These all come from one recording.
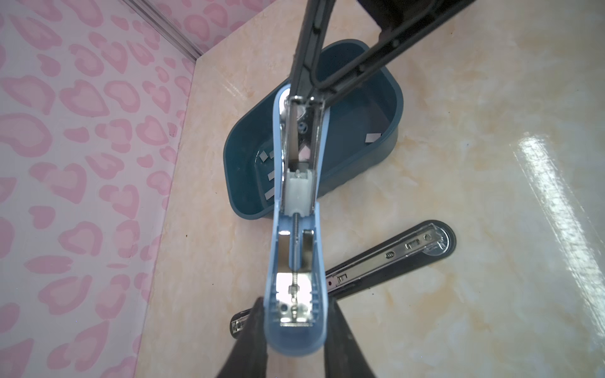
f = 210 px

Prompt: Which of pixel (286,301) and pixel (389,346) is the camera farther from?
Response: Pixel (389,346)

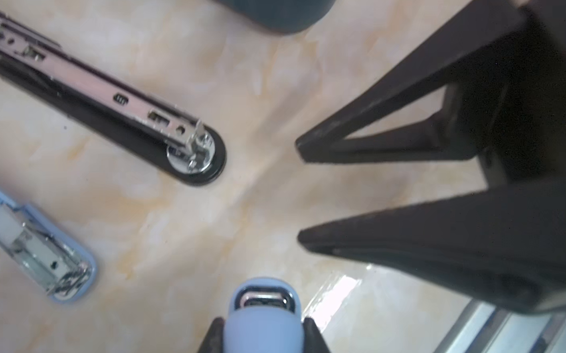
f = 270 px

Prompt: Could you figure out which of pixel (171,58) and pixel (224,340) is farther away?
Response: Pixel (171,58)

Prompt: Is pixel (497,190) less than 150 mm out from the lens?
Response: Yes

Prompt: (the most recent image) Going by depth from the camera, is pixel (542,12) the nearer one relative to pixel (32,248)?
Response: Yes

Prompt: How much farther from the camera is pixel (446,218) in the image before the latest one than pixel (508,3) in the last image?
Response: 136 mm

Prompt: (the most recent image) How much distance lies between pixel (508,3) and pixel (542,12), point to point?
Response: 9 mm

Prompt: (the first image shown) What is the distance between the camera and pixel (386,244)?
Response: 217 mm

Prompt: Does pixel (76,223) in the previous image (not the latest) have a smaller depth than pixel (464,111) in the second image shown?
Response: No

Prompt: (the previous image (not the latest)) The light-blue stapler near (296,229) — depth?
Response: 98 mm

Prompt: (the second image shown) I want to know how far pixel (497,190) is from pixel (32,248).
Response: 194 mm

